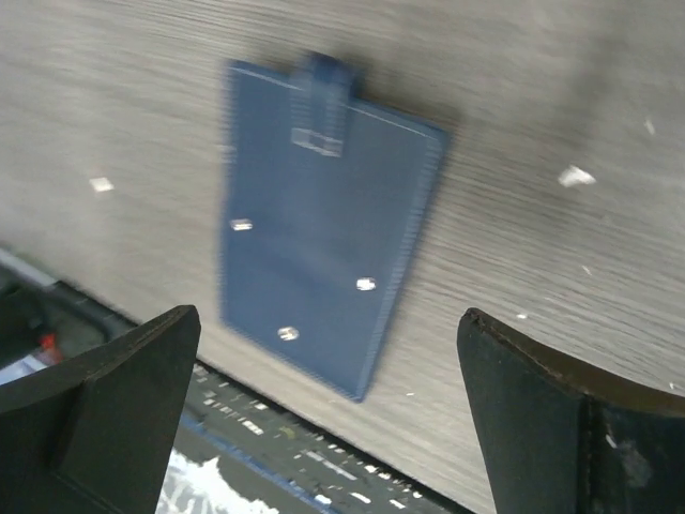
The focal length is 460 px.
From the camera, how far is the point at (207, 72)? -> Close to 231 millimeters.
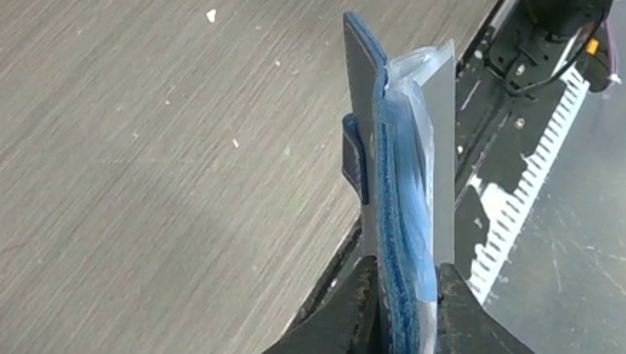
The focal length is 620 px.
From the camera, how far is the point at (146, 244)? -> Close to 462 millimeters.
